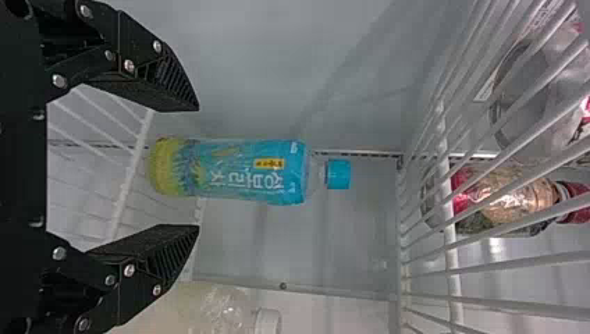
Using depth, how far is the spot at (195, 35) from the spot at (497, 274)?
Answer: About 44.1 cm.
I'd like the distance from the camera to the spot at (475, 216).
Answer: About 25.4 cm.
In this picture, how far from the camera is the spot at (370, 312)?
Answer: About 37.4 cm.
